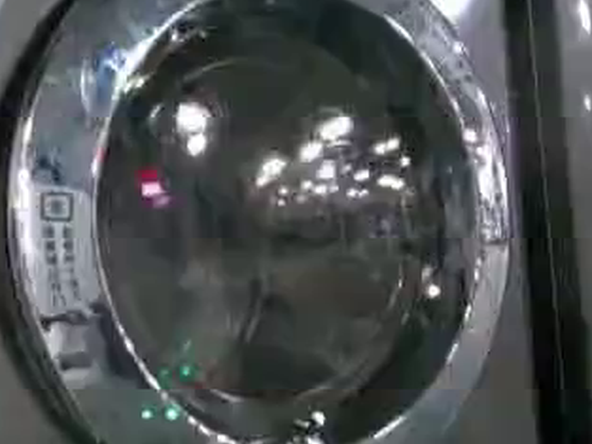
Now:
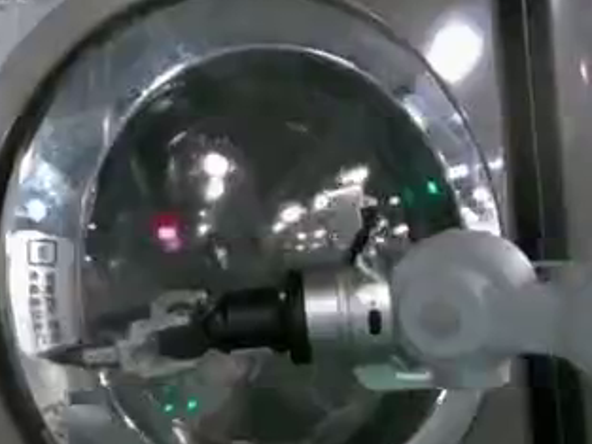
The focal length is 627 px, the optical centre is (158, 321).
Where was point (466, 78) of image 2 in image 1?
[465, 12]
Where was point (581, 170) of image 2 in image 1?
[582, 111]
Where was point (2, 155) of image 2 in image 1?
[0, 108]
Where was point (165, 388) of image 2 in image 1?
[181, 344]
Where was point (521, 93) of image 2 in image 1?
[522, 33]
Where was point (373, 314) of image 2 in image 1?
moved
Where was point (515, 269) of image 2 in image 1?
moved
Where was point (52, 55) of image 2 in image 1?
[47, 2]
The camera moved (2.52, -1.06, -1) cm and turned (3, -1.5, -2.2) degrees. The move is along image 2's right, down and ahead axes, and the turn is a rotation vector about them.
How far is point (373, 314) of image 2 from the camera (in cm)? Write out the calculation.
Same point in image 1: it moved, so can't triangulate
Estimated depth ≈ 42.9 cm
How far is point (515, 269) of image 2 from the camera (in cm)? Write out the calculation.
Same point in image 1: it moved, so can't triangulate
Estimated depth ≈ 38.2 cm
